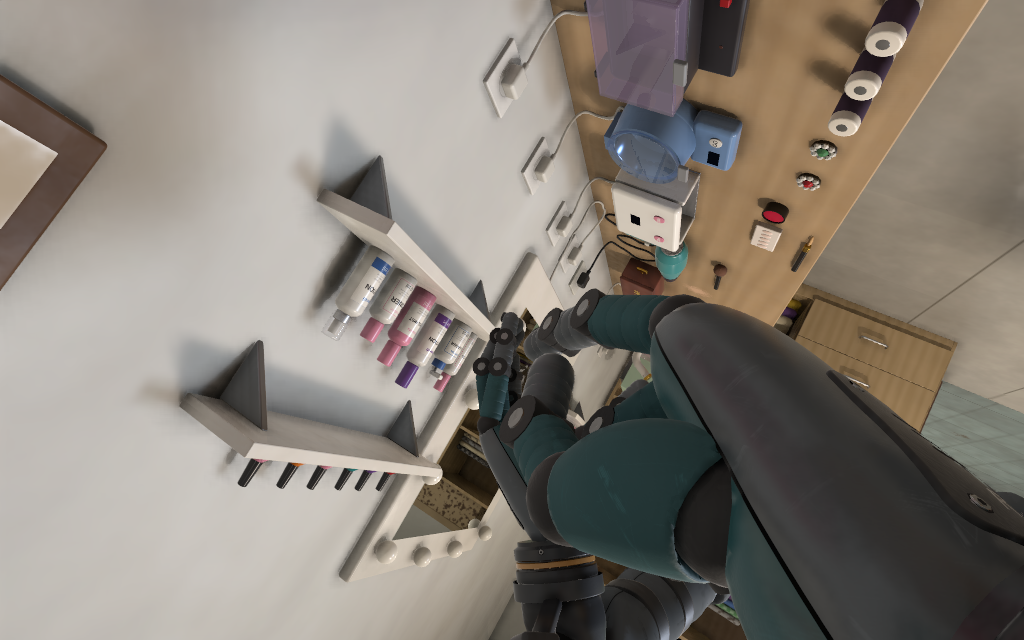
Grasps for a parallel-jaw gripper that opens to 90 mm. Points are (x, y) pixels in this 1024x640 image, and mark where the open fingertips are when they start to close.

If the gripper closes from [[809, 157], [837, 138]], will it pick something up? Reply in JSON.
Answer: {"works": true}

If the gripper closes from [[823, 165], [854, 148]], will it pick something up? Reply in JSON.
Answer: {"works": false, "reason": "slips"}

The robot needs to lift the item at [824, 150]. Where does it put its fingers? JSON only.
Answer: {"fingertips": [[798, 147], [848, 148]]}

